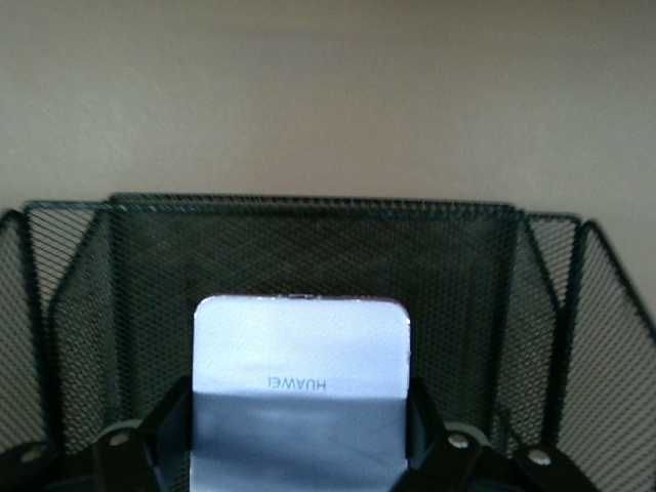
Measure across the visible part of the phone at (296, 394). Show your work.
Real size: about 7.5 cm
Opposite edges: (193, 393), (407, 396)
Size in the image = sqrt((407 - 193)^2 + (396 - 393)^2) = 214 px
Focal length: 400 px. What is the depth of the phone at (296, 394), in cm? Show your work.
Depth = focal length * real size / size in the image = 400 * 7.5 / 214 = 14.0 cm
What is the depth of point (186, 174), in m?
0.23
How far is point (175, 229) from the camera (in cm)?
23.3
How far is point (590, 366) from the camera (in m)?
0.17
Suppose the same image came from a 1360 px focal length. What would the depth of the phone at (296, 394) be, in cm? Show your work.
Depth = focal length * real size / size in the image = 1360 * 7.5 / 214 = 47.7 cm
